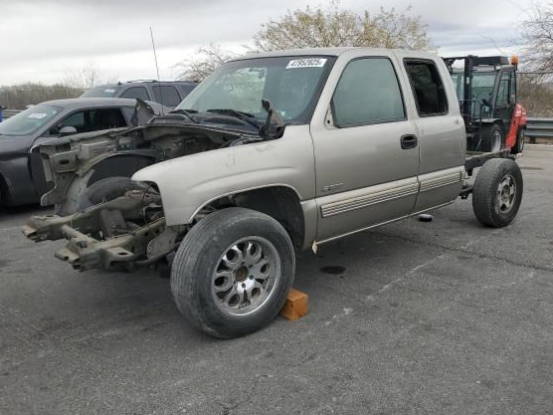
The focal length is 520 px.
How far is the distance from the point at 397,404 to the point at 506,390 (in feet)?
2.09

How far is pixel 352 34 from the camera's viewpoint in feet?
65.3

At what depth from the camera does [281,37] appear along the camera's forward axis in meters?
20.1

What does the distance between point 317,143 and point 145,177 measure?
1293 mm

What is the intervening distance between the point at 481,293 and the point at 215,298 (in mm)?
2247

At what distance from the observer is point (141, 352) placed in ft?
11.1

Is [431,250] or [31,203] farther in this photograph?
[31,203]

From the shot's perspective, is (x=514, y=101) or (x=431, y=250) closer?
(x=431, y=250)

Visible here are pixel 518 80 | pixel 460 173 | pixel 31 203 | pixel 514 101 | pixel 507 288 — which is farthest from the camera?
pixel 518 80

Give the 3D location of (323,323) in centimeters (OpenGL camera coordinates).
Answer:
(34, -83, -376)

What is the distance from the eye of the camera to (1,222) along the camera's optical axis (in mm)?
6974

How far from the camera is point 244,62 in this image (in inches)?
188

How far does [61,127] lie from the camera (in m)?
7.40

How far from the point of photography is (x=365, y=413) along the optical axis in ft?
8.94

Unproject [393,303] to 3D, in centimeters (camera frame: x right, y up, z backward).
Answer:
(91, -74, -409)

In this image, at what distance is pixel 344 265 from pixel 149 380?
2.42 meters

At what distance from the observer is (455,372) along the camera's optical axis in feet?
10.1

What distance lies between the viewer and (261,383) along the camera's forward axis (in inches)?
119

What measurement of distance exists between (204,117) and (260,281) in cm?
145

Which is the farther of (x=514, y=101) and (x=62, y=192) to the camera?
(x=514, y=101)

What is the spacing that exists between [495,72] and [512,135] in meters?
1.67

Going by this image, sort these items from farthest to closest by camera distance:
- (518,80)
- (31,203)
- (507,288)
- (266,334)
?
1. (518,80)
2. (31,203)
3. (507,288)
4. (266,334)

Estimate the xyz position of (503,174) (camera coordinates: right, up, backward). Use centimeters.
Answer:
(256, 37, -590)
